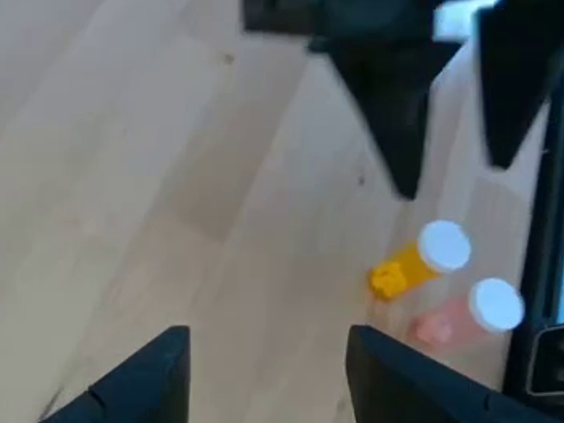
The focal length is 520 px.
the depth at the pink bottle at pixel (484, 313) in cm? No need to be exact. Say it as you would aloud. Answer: twenty-six centimetres
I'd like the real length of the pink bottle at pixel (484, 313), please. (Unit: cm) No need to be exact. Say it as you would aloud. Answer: six centimetres
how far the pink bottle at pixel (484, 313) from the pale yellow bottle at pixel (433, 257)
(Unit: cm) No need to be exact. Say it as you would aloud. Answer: four centimetres
